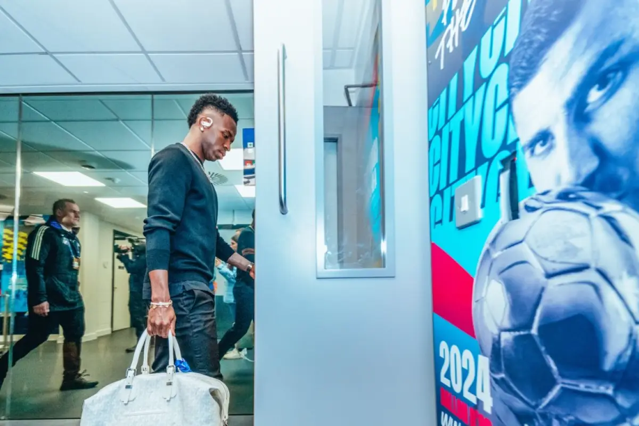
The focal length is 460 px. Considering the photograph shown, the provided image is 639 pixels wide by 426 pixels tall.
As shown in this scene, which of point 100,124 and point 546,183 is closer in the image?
point 546,183

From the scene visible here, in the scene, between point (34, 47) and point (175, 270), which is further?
point (34, 47)

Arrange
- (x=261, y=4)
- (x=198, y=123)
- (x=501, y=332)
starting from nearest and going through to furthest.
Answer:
(x=501, y=332), (x=261, y=4), (x=198, y=123)

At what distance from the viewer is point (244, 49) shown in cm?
307

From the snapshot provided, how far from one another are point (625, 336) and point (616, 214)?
6.0 inches

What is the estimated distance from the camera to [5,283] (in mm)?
3816

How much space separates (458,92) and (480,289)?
464 mm

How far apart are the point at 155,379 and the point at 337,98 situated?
1140 mm

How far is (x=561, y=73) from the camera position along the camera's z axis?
2.32ft

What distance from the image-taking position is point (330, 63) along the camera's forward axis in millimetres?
1704

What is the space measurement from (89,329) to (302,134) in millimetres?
3463

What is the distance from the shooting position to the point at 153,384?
1.15 metres

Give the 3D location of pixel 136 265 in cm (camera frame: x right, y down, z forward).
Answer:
(-163, 47, 409)

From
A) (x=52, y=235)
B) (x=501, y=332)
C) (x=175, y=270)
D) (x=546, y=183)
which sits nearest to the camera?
(x=546, y=183)

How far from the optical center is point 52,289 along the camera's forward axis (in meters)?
3.57

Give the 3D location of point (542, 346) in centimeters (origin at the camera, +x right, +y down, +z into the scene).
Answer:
(37, 22, 77)

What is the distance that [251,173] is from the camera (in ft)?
10.7

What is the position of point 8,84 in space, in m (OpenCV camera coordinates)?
(-2.44, -1.01, 3.60)

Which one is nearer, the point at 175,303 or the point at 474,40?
the point at 474,40

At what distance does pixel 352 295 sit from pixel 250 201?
2.79 metres

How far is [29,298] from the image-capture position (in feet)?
11.6

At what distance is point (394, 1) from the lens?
1.36 m

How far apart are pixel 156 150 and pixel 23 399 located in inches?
92.7
